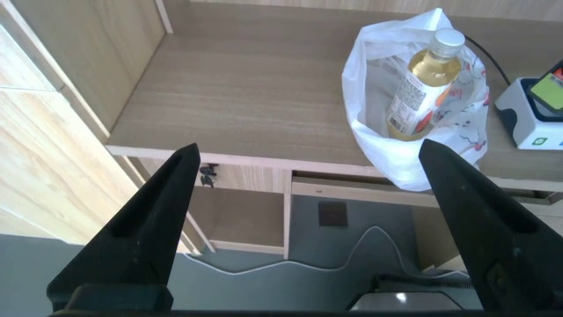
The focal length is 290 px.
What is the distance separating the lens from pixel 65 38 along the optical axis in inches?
15.21

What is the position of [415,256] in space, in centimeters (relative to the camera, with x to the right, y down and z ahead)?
(48.6, 33.6, 106.7)

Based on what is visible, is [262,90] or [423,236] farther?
[423,236]

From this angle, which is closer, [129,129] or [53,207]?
[129,129]

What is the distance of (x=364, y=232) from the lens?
1125 millimetres

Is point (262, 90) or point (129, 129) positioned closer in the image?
point (129, 129)

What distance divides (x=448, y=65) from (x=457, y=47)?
0.025 m

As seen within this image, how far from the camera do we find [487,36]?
668 mm

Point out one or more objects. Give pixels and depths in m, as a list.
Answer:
- bag [386, 144]: 0.378 m

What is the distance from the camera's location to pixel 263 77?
0.574 metres

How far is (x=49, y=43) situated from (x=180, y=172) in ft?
1.282

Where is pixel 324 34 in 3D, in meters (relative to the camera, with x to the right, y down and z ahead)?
(0.094, -0.295, 0.659)

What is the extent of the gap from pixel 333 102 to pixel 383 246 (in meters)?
0.749

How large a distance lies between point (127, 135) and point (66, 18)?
18.1 cm

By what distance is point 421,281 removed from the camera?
1.023 meters

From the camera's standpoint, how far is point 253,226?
39.81 inches

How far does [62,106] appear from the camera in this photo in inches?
16.36

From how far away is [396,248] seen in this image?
1.085 meters
